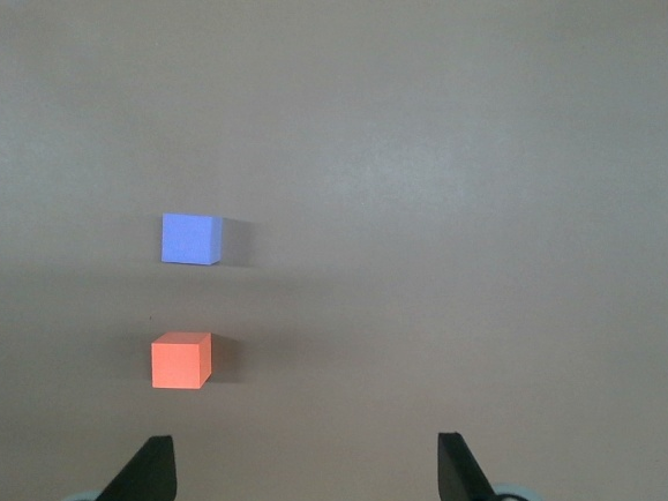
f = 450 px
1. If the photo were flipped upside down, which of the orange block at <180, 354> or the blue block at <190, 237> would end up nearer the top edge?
the orange block
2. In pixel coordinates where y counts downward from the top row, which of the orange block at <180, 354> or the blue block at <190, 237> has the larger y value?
the orange block
